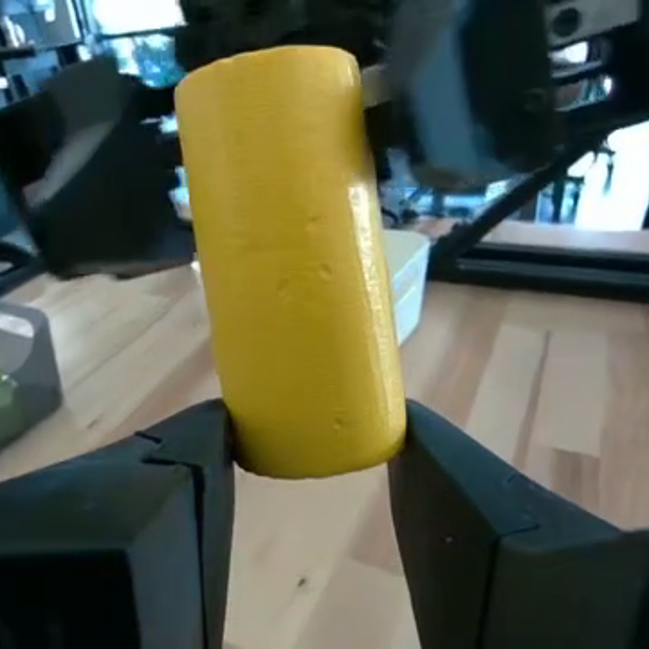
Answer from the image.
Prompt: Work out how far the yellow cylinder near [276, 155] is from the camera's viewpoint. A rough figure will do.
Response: About 0.09 m.

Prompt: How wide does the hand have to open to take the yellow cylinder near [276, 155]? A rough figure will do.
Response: About 0.03 m.

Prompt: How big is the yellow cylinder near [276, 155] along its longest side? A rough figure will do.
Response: About 0.07 m.

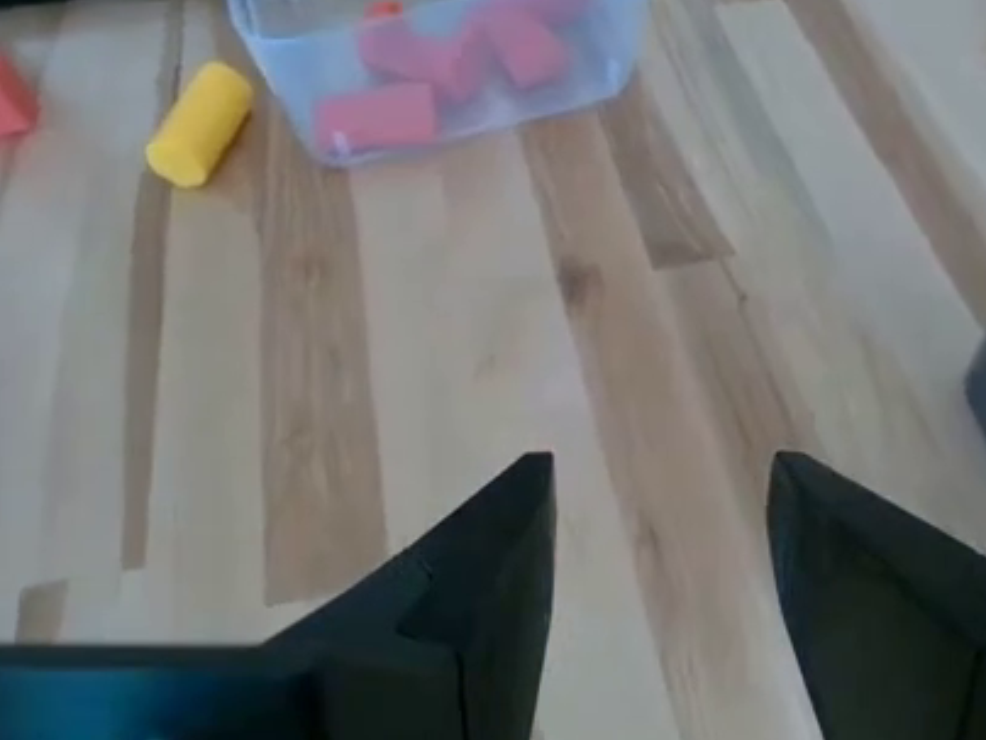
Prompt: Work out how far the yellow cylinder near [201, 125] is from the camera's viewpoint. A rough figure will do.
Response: About 0.39 m.

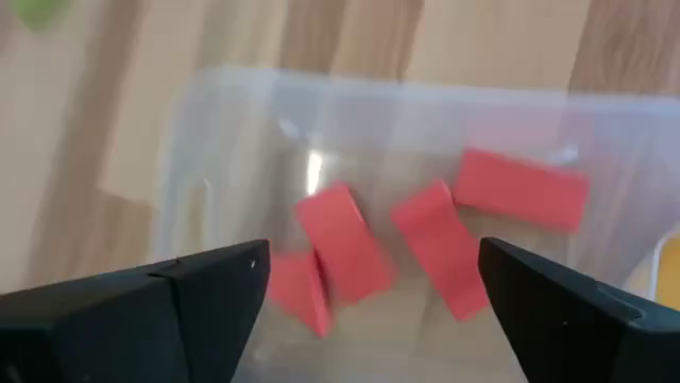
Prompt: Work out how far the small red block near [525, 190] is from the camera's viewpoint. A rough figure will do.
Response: About 0.17 m.

